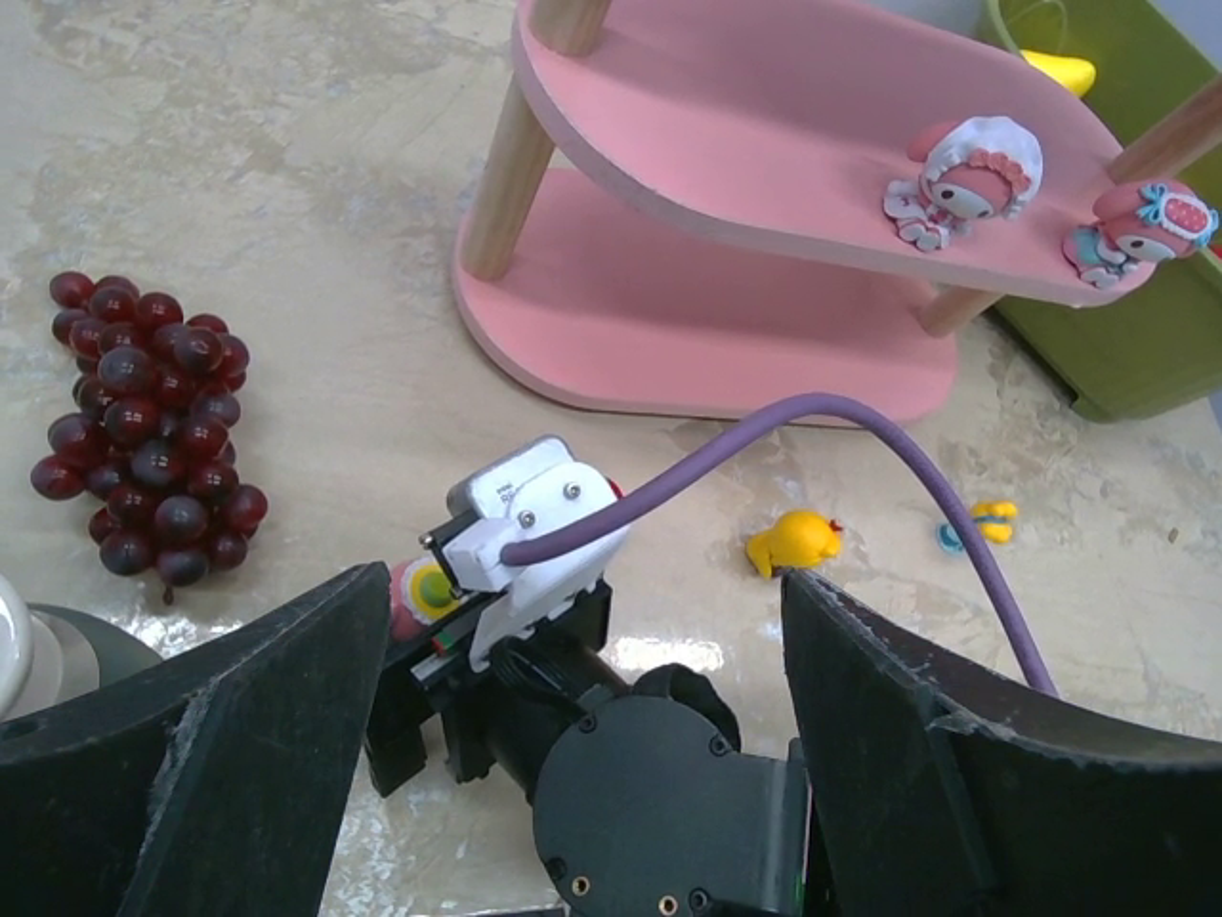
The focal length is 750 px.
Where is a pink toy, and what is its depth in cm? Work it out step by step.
Pixel: (1152, 220)
Endpoints: (1121, 186), (1152, 261)
Span in the image = √((1152 - 1121)² + (261 - 186)²) = 81 px
Real span ≈ 4.1 cm
Depth = focal length × real span / span in the image = 750 × 4.1 / 81 = 38.0 cm
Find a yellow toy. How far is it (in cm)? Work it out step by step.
Pixel: (804, 539)
Endpoints: (753, 563), (835, 522)
Span in the image = √((835 - 753)² + (563 - 522)²) = 92 px
Real span ≈ 5.6 cm
Depth = focal length × real span / span in the image = 750 × 5.6 / 92 = 45.7 cm
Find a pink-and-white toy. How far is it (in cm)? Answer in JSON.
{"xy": [982, 170], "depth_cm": 30.4}
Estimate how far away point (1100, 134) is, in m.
0.461
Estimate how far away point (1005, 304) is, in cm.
64.2
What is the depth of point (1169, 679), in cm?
57.6
